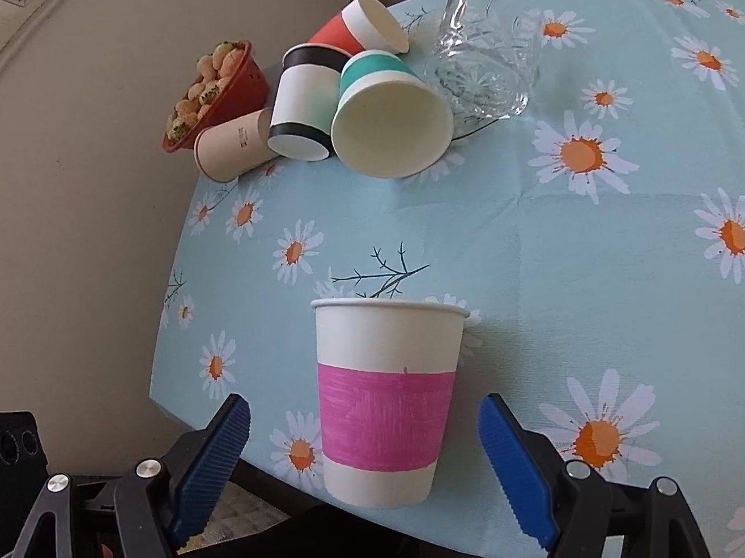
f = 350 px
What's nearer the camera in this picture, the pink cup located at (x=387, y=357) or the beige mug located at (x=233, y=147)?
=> It's the pink cup.
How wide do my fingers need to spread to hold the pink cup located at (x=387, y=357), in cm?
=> Close to 5.6 cm.
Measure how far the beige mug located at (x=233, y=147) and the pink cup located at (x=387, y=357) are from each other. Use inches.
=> I get 10.9 in.
